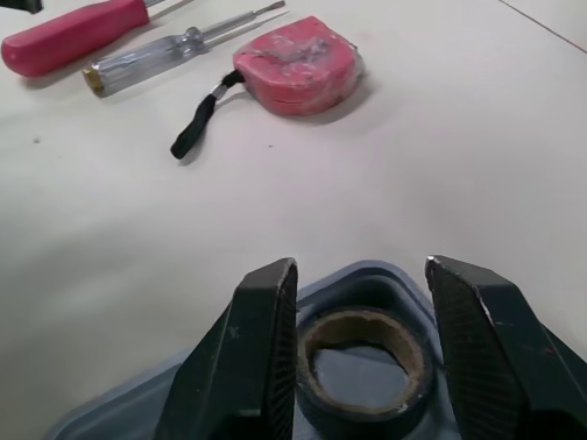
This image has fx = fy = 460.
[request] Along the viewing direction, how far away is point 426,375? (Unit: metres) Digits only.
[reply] 0.131
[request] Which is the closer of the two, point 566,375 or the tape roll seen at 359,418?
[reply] point 566,375
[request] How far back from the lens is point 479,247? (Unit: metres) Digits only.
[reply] 0.170
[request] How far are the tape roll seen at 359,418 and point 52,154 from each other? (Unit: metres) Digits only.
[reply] 0.197
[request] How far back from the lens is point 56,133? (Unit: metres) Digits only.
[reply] 0.245
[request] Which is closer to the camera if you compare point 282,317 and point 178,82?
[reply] point 282,317
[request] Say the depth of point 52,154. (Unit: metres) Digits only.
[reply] 0.234
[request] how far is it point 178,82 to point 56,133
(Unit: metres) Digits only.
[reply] 0.069
